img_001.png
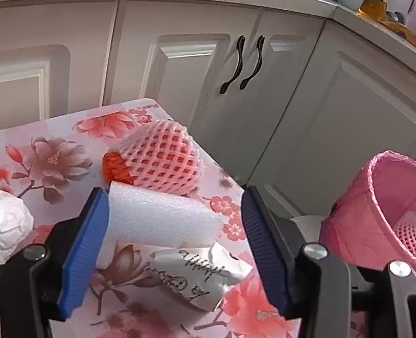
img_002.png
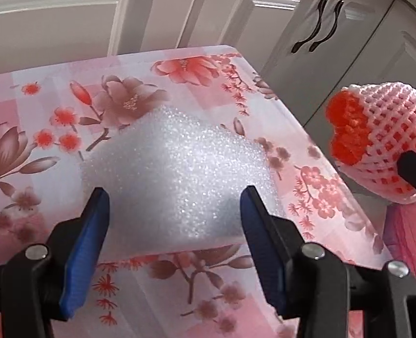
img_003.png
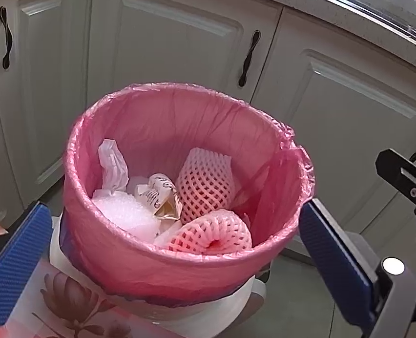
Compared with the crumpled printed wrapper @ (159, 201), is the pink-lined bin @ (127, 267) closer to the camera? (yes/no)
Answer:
Yes
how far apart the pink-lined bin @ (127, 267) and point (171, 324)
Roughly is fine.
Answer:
approx 18 centimetres
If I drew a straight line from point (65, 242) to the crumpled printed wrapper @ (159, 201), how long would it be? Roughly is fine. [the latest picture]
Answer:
The distance is about 11 centimetres.
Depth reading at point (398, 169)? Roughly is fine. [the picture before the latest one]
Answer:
Estimated at 17 centimetres.
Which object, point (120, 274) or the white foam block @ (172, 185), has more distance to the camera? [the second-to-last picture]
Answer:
Point (120, 274), it's more distant.
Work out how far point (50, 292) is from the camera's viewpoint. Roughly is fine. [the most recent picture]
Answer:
It's 22 centimetres away.
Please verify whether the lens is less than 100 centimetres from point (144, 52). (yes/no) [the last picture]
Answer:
Yes
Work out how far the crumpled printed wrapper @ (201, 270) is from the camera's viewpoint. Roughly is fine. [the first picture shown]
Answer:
That's 22 centimetres.
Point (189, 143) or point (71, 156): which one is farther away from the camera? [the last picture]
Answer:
Point (189, 143) is the more distant one.
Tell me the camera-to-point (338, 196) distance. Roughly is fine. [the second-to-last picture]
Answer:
Estimated at 30 centimetres.
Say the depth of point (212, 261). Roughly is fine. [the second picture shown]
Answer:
Its depth is about 21 centimetres.
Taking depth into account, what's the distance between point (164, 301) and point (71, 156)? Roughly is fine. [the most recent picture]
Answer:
approx 16 centimetres
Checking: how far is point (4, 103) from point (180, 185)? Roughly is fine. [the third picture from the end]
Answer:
The distance is about 24 centimetres.
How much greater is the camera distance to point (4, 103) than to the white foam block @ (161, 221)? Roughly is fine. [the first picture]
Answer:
Approximately 8 centimetres.
